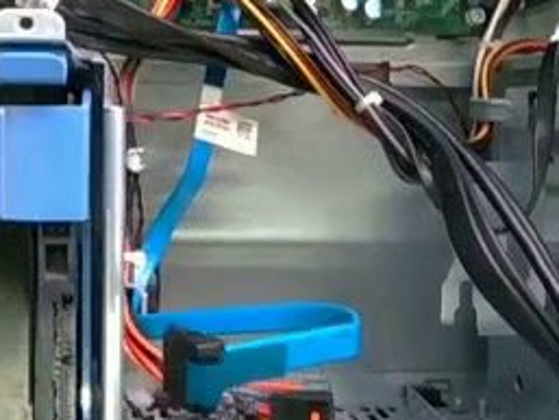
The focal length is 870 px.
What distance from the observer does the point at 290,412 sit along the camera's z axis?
0.217 m

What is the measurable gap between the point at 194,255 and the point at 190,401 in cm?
19.1

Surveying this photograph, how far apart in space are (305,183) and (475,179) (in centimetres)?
9.6

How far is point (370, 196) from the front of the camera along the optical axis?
1.213 ft

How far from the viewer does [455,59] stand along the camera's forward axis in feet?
1.182

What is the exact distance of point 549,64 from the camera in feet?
0.946

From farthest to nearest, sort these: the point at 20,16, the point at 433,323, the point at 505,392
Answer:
the point at 433,323, the point at 505,392, the point at 20,16

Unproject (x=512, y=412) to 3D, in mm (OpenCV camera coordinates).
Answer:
(86, 75, 352)

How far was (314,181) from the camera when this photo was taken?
36.5cm

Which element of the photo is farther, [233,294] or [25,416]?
[233,294]

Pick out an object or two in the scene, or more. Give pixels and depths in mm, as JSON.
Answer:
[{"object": "disk", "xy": [46, 342], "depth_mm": 200}]

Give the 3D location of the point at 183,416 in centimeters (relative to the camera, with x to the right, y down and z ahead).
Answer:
(-1.8, 3.8, 16.6)

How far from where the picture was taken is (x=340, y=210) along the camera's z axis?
36.8 cm

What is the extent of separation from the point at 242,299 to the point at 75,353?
0.531 feet

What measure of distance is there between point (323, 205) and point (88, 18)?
14.2 centimetres

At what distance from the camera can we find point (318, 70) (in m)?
0.285

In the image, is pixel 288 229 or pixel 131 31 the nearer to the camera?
pixel 131 31

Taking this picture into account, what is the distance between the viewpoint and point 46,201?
0.191 meters
